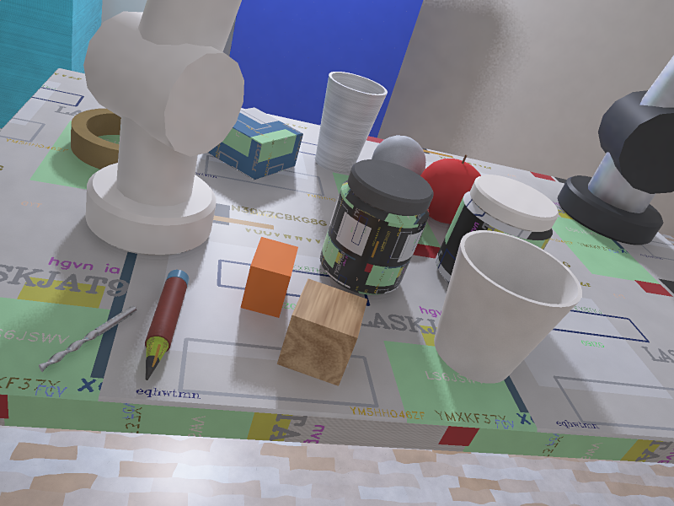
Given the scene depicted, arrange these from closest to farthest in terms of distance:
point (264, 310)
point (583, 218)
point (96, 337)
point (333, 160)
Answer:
point (96, 337)
point (264, 310)
point (333, 160)
point (583, 218)

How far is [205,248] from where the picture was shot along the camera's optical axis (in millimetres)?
456

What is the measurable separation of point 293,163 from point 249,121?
0.224ft

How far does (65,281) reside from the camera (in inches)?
14.88

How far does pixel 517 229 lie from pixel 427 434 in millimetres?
194

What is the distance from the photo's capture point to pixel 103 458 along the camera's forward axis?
49.22 inches

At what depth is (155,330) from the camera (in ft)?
1.124

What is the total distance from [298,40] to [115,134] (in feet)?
6.330

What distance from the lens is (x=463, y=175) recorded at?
58.3cm

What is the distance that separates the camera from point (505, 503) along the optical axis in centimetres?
145.8

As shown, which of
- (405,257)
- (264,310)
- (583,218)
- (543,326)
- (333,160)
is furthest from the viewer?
(583,218)

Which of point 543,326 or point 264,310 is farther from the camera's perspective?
point 264,310

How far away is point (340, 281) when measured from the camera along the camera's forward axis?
456 millimetres

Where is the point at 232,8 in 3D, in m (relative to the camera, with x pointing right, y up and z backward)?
(-0.072, 0.168, -0.378)

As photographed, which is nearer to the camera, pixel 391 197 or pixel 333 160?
pixel 391 197

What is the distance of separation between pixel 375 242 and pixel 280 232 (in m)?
0.115

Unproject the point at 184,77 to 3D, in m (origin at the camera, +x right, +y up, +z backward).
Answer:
(-0.099, 0.114, -0.355)

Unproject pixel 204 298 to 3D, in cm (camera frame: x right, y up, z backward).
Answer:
(-9.8, -3.3, -40.4)

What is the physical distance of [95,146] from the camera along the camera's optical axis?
0.503 meters

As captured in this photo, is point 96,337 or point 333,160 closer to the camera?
point 96,337

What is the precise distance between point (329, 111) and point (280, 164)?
0.278 feet

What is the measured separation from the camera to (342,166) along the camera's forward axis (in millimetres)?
655

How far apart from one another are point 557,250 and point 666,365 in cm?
18.6
